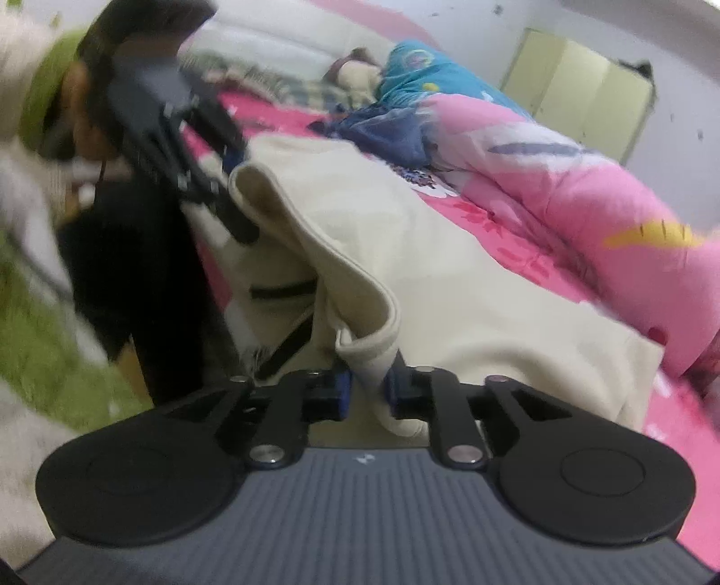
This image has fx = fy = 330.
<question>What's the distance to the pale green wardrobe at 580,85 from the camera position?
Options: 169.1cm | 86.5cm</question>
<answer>169.1cm</answer>
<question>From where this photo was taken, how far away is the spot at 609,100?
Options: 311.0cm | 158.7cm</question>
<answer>158.7cm</answer>
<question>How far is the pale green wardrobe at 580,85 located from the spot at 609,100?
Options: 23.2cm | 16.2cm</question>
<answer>23.2cm</answer>
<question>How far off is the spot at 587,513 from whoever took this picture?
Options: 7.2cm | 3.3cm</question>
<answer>3.3cm</answer>
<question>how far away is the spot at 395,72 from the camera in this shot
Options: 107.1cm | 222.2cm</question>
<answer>107.1cm</answer>
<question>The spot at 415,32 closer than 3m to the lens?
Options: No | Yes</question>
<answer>Yes</answer>
